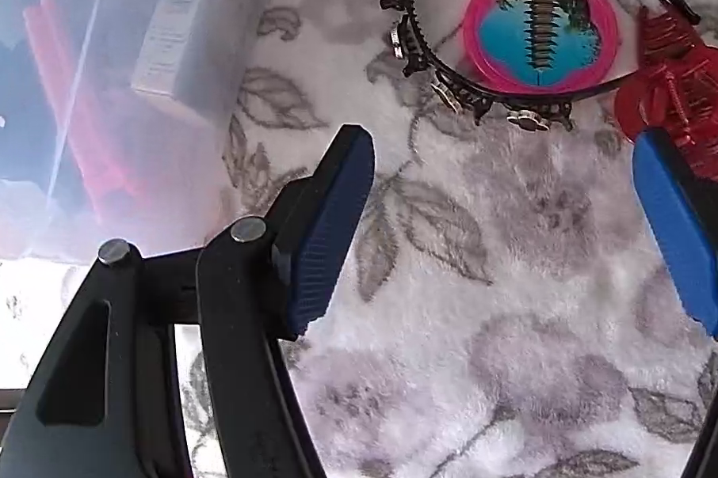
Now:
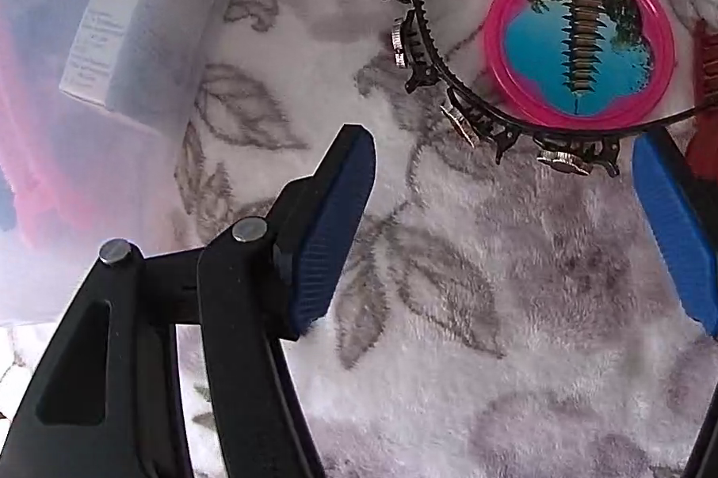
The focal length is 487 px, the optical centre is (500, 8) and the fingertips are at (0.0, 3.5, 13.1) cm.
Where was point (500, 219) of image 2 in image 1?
[482, 170]
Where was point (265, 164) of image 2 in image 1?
[298, 141]
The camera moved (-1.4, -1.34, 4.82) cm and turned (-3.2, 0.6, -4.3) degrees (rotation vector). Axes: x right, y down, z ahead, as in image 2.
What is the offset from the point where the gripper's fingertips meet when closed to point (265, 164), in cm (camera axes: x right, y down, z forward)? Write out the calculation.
Match in image 1: (298, 141)
Lens distortion: too large to triangulate
Estimated depth ≈ 14.7 cm
Right of the camera ≈ -8.0 cm
Down from the camera ≈ 5.3 cm
From the fingertips = (right, down, depth) - fingertips = (-8.0, 5.3, 14.7) - (0.0, 3.5, 13.1) = (-8.0, 1.8, 1.6) cm
Between the fingers? no
